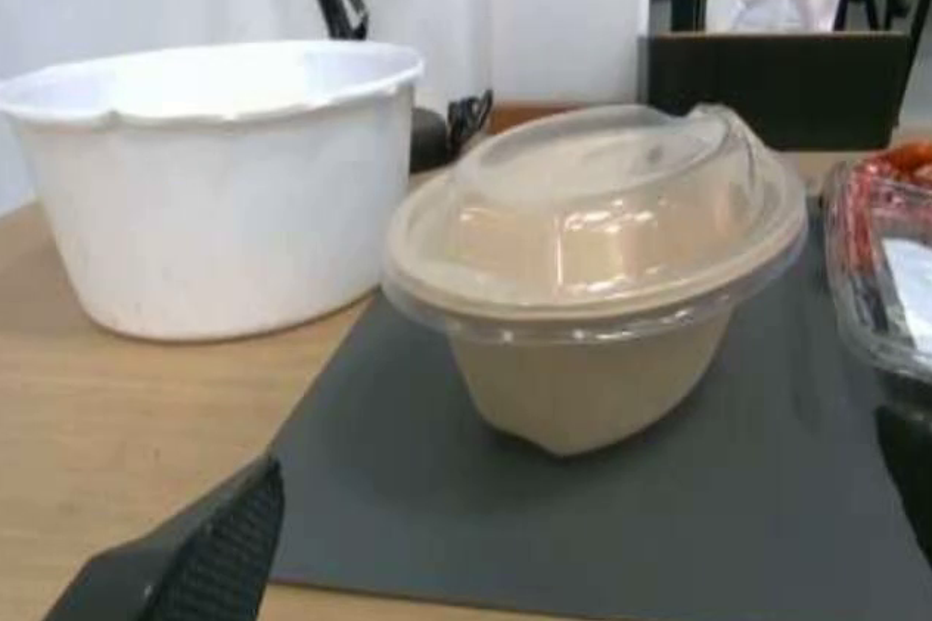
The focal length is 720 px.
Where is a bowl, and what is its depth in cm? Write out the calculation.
Position in the image: (223, 183)
Edge pixels: (43, 206), (406, 176)
Size in pixels = √((406 - 43)² + (206 - 176)²) = 364 px
True size ≈ 18.3 cm
Distance = focal length × true size / size in pixels = 720 × 18.3 / 364 = 36.2 cm
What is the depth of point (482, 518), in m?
0.251
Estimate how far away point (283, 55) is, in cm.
50.1
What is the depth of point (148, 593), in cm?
8.1
